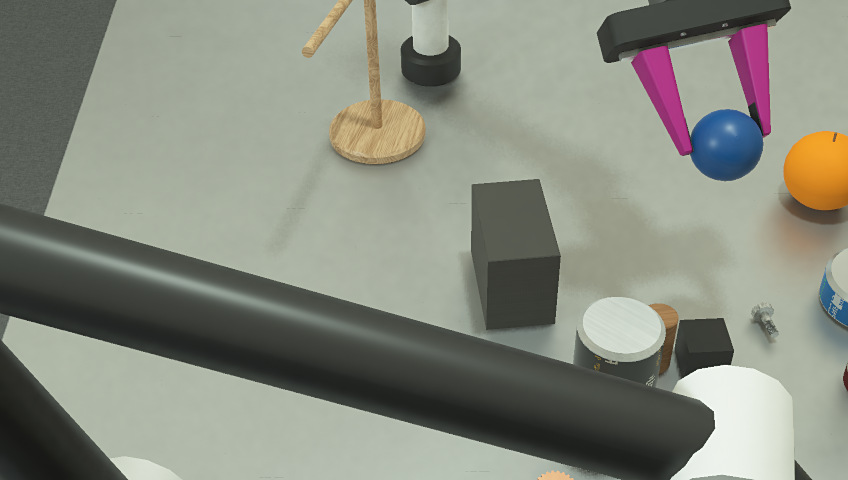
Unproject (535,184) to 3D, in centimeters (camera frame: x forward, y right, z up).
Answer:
(103.4, 10.1, 5.0)

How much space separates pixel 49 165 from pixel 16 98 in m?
0.317

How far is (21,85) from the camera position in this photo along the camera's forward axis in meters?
2.960

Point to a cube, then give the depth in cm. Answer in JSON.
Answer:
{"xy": [702, 345], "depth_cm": 94.9}

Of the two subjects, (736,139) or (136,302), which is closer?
(136,302)

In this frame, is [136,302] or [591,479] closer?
[136,302]

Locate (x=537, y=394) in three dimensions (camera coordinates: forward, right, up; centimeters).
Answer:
(55.7, 5.5, -7.5)

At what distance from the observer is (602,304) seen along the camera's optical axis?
2.851 ft

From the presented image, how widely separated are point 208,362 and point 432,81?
79.1cm

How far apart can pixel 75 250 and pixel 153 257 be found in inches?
1.40

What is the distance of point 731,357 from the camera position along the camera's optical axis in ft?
3.116

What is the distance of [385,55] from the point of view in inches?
53.07

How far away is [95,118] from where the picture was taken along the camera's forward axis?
4.156 feet

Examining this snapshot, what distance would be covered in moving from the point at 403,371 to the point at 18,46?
9.309ft

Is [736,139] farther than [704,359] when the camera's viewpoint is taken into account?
No

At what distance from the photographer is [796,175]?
3.604 ft

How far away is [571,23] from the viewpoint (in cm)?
139.2

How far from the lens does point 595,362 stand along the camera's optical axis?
2.769ft

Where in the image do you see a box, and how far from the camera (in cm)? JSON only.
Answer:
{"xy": [514, 254], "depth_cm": 96.6}
